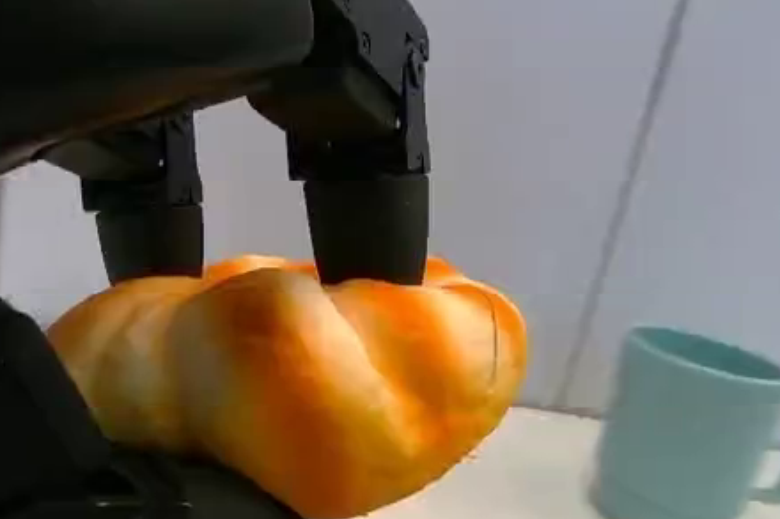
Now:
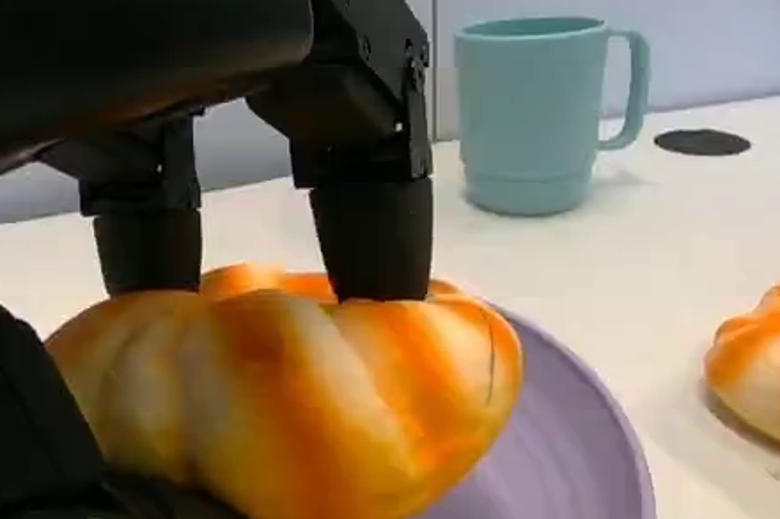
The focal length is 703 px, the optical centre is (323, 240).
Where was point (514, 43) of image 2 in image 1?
[693, 373]
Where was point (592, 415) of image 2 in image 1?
out of view
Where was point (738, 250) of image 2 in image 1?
out of view
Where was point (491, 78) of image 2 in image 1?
[658, 397]
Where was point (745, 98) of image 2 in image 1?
out of view
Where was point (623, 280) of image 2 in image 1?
out of view
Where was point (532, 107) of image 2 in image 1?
[695, 440]
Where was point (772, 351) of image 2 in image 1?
out of view
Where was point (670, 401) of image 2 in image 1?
out of view
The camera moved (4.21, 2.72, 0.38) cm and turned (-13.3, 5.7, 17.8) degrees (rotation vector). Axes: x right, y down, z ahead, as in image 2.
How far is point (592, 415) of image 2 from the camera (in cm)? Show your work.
In image 1: out of view, so can't triangulate
Estimated depth ≈ 17.5 cm
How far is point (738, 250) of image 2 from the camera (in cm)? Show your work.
In image 1: out of view, so can't triangulate
Estimated depth ≈ 29.2 cm
